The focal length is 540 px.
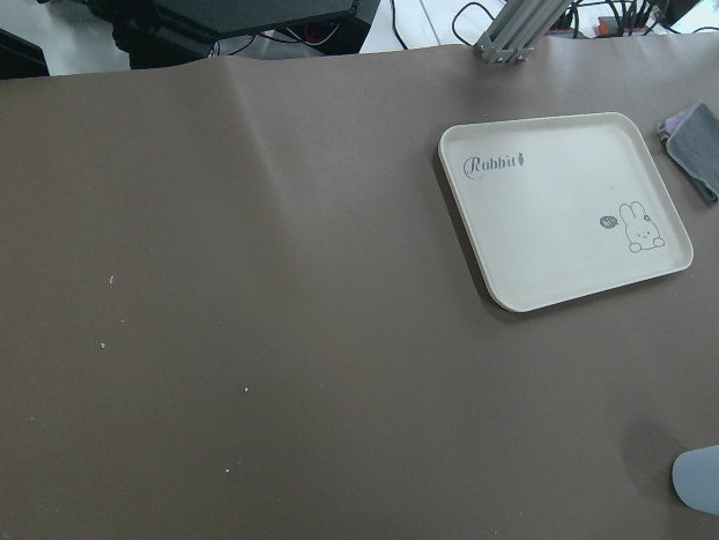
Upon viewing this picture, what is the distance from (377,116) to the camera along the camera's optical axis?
59.0 centimetres

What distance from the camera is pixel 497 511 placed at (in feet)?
1.58

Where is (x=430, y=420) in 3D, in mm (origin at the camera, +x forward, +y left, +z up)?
(492, -65, -138)

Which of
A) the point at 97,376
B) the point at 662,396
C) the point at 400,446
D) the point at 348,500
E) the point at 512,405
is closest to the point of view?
the point at 97,376

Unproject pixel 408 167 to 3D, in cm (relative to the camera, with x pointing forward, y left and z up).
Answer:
(58.0, -5.3, 11.1)

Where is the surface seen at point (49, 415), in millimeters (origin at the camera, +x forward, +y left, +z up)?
(399, 231, -108)

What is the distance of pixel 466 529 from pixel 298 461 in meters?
0.16

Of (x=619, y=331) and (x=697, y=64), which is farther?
(x=697, y=64)

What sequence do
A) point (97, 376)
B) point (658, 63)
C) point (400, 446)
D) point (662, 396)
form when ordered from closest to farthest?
point (97, 376), point (400, 446), point (662, 396), point (658, 63)

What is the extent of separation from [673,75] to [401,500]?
2.372 ft

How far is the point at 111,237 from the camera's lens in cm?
45.7

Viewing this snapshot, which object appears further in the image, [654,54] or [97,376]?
[654,54]

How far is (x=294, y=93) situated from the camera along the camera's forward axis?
56.5 centimetres

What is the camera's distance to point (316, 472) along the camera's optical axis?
1.461 feet

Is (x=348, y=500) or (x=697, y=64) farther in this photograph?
(x=697, y=64)

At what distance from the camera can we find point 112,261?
451 mm

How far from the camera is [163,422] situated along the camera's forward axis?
0.42 m

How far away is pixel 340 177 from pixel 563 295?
0.27 meters

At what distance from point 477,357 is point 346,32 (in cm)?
42.1

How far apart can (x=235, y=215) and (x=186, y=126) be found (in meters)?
0.10

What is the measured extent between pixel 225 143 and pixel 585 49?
0.53m

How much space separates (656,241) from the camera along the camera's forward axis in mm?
658

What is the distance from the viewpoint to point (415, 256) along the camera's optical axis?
54.6cm
